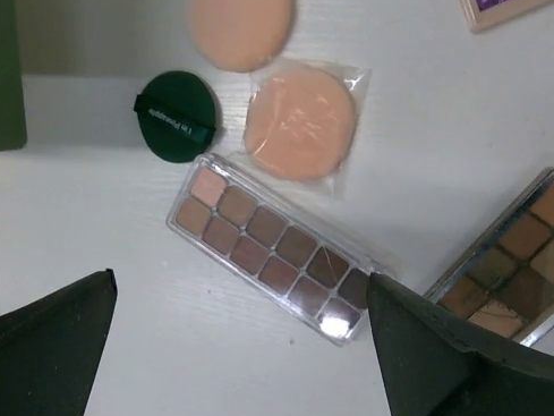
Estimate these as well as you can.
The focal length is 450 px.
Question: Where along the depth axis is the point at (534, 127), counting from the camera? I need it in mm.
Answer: Depth: 212 mm.

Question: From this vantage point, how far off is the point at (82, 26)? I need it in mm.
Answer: Maybe 274 mm.

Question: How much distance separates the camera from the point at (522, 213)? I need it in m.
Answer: The point at (522, 213) sits about 0.215 m away.

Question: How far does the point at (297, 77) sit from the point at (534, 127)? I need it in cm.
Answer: Close to 11.6 cm.

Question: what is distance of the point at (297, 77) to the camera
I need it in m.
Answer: Maybe 0.237 m.

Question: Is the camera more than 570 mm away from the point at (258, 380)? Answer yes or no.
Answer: No.

